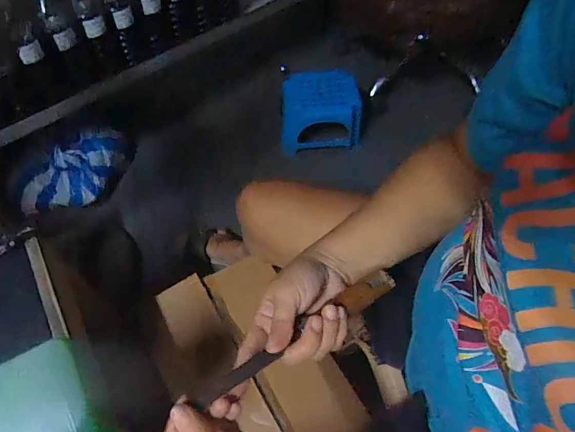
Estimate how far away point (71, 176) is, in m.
1.09
